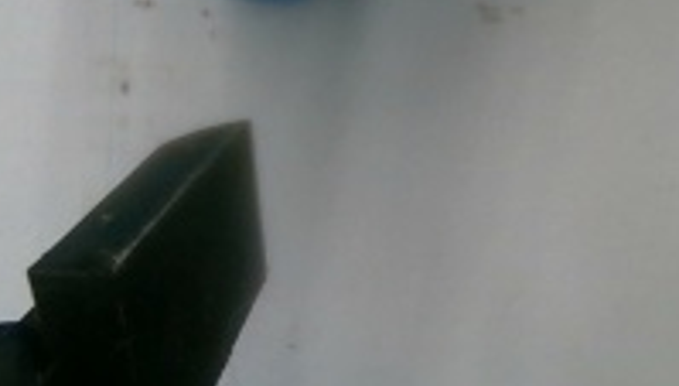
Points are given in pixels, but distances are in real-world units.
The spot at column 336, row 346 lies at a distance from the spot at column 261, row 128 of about 88 mm.
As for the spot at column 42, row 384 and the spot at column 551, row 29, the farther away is the spot at column 551, row 29.
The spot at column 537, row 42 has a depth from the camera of 254 mm.
